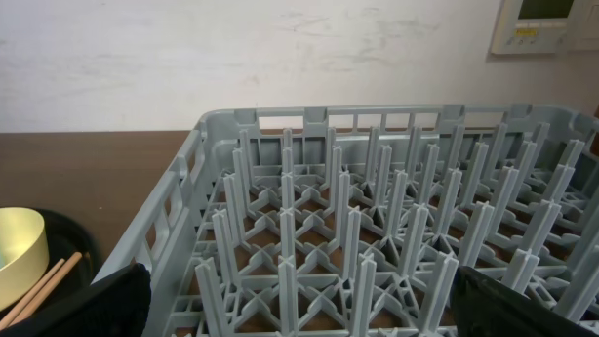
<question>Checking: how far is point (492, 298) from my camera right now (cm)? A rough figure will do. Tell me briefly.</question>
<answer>Point (492, 298) lies at roughly 8 cm from the camera.</answer>
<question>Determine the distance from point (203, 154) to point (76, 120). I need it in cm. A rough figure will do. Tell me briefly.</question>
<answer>Taking depth into account, point (203, 154) and point (76, 120) are 40 cm apart.</answer>
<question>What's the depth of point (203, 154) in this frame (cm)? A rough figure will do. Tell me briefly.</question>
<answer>Point (203, 154) has a depth from the camera of 39 cm.</answer>
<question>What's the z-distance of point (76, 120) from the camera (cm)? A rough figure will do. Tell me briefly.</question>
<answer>The z-distance from the camera to point (76, 120) is 61 cm.</answer>
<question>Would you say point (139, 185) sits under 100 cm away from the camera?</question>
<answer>Yes</answer>
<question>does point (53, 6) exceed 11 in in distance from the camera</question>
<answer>Yes</answer>
